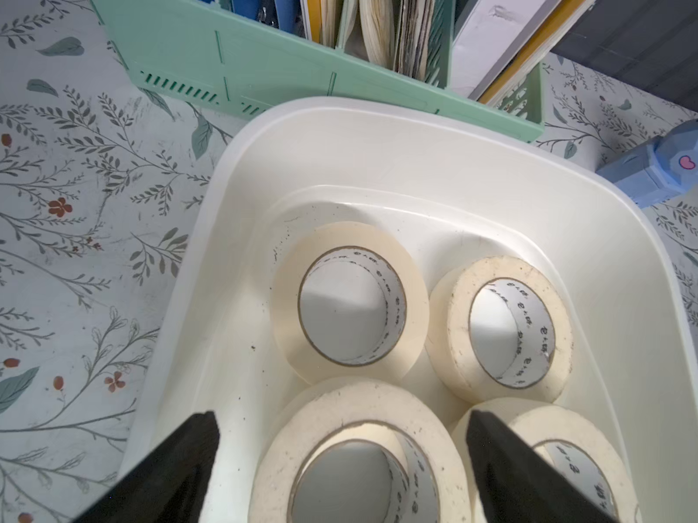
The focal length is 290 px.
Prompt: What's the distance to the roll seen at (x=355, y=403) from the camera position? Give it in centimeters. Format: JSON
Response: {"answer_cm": 16.1}

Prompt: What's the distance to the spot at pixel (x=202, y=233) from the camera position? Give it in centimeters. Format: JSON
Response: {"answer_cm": 14.7}

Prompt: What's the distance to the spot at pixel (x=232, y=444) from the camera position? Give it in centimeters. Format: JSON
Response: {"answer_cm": 20.4}

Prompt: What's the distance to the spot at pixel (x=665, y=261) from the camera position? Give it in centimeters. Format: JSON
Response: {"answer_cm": 22.2}

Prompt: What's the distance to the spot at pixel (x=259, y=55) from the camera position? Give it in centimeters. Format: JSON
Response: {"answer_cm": 20.2}

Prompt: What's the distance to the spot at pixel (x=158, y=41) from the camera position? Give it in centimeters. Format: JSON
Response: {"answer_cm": 20.4}

